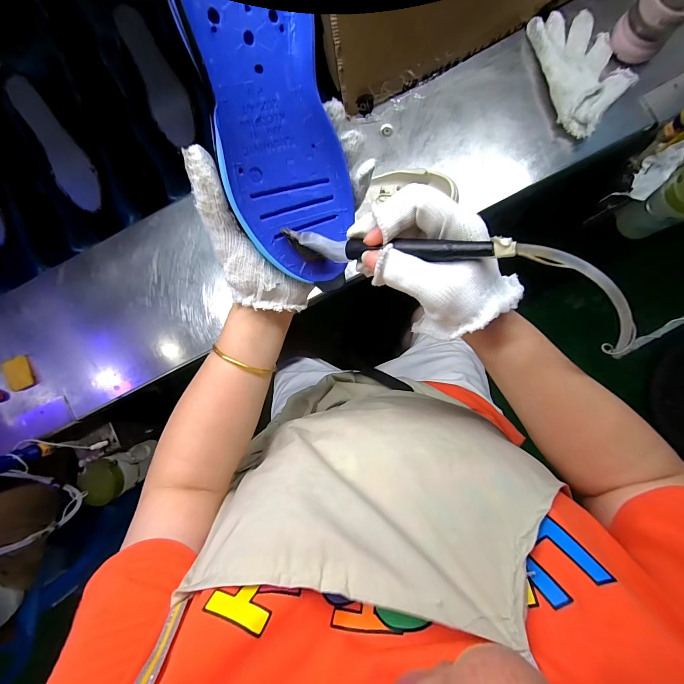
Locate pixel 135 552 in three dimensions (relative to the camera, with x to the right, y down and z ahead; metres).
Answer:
(-0.141, 0.144, 0.220)

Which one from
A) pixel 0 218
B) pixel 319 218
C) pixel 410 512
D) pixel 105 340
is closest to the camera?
pixel 410 512

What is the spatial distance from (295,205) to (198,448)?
0.221 m

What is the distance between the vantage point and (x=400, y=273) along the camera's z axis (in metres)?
0.211

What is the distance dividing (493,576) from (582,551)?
4.6 centimetres

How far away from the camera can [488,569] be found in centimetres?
16.5

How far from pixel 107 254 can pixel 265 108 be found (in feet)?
1.486

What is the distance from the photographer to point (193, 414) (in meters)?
0.285

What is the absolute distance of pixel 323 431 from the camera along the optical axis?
11.52 inches

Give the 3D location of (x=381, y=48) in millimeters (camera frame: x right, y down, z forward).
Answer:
(51, -372, 405)

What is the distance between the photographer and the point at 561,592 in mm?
152

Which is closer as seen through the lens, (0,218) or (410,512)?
(410,512)

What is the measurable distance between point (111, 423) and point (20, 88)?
0.563m

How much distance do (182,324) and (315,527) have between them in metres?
0.419

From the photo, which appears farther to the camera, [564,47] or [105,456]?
[105,456]

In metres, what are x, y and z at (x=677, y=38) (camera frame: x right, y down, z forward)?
(0.520, -0.470, 0.494)

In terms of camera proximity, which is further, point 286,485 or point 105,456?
point 105,456

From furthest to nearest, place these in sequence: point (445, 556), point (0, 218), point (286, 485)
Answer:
point (0, 218), point (286, 485), point (445, 556)

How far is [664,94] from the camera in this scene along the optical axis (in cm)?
44.7

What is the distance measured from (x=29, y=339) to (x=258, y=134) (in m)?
0.574

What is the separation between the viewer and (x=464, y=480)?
0.686 feet

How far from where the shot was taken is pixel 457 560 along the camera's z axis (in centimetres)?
17.2

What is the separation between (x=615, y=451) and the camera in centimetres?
24.4
